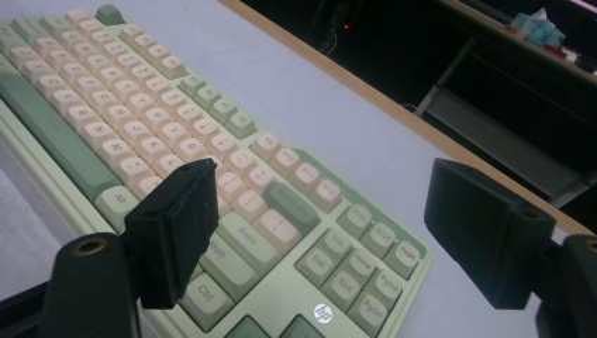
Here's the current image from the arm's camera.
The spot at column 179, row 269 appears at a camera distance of 71 millimeters.
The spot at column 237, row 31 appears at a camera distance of 427 millimeters.
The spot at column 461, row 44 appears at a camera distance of 1396 millimeters.
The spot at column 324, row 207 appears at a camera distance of 204 millimeters.
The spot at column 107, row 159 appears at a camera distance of 179 millimeters.
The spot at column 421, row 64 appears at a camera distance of 1541 millimeters.
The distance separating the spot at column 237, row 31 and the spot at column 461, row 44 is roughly 1346 millimeters.
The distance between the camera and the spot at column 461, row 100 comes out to 1467 millimeters.
